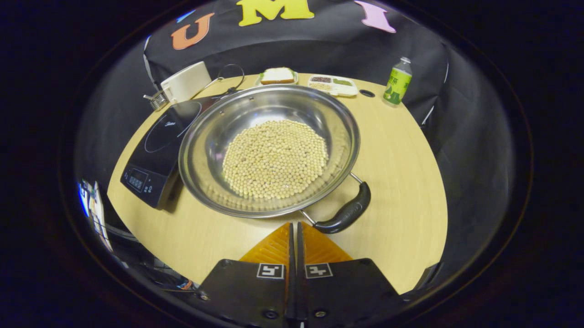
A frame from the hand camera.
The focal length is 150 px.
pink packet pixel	no pink packet in view
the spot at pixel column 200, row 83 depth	18.3 inches
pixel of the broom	no broom in view
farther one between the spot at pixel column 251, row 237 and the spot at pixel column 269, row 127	the spot at pixel column 269, row 127
